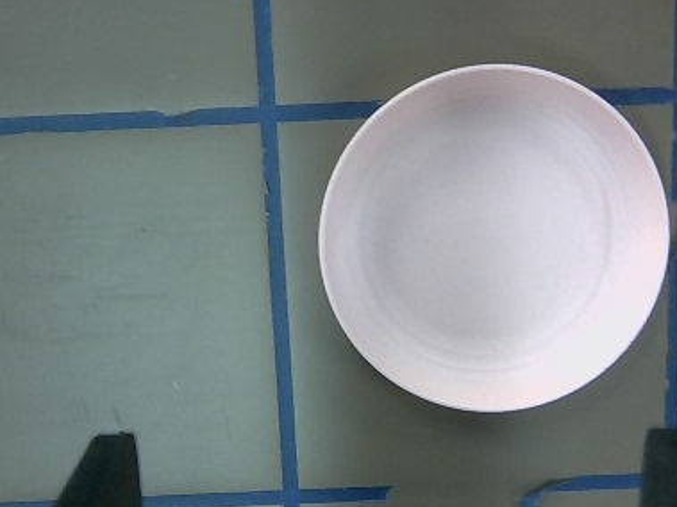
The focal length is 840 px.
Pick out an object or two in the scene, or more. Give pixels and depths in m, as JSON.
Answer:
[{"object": "plate", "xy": [493, 265], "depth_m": 0.487}]

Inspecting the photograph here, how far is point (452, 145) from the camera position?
1.555 feet

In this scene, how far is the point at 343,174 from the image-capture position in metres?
0.458

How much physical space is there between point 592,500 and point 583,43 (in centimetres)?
27.7

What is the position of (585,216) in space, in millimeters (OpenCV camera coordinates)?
(142, -21, 482)

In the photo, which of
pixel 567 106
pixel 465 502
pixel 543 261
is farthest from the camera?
pixel 465 502

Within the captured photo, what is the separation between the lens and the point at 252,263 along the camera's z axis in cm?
49.0

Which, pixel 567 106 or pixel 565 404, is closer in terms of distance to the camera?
pixel 567 106

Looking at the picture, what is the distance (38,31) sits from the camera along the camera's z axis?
0.464 m

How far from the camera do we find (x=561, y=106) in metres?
0.458

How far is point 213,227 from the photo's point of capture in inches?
19.12

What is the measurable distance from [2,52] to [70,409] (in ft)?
0.697

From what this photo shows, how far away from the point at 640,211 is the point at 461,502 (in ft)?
0.679

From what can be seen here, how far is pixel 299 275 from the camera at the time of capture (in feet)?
1.614

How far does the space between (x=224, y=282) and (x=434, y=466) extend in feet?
0.564

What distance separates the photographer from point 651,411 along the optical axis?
0.511m

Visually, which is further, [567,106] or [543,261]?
[543,261]

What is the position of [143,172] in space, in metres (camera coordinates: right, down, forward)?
(-0.112, -0.047, 0.479)
